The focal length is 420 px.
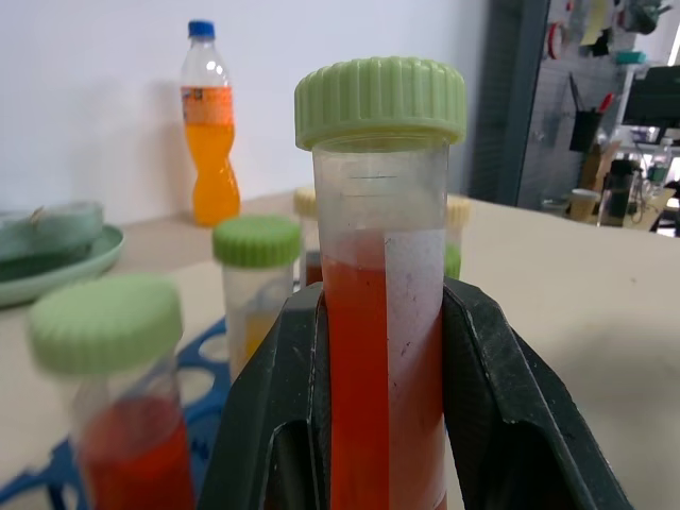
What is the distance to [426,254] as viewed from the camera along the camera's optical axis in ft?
0.250

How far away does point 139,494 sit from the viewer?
0.115 metres

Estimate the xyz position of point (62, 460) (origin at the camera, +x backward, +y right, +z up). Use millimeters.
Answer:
(-145, -96, -70)

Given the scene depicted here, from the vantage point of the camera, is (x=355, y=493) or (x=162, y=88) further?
(x=162, y=88)

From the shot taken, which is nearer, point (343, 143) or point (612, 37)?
point (343, 143)

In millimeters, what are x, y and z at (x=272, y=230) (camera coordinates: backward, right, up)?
(-162, -25, 12)

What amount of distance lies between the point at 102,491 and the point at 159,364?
0.140 ft

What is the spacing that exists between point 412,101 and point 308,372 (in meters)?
0.047

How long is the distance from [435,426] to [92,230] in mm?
405

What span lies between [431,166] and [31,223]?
0.387m

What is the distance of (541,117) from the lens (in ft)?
3.654

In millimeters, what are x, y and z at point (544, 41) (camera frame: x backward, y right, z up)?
(-1006, 504, 536)

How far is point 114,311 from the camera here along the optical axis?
10.1 centimetres

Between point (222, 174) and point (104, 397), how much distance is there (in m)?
0.466

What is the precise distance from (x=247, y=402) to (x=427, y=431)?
40 millimetres

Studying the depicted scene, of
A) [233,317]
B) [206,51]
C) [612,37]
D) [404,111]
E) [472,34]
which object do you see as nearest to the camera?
[404,111]

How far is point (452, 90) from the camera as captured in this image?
74 millimetres

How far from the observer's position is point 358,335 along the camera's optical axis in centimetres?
7.9

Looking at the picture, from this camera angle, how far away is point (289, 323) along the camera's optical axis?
7.4 centimetres

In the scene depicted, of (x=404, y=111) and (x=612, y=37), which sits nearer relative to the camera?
(x=404, y=111)

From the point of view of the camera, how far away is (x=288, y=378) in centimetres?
6.2

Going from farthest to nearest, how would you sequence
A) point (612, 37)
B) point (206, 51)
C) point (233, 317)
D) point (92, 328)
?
1. point (612, 37)
2. point (206, 51)
3. point (233, 317)
4. point (92, 328)

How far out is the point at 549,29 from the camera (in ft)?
3.292
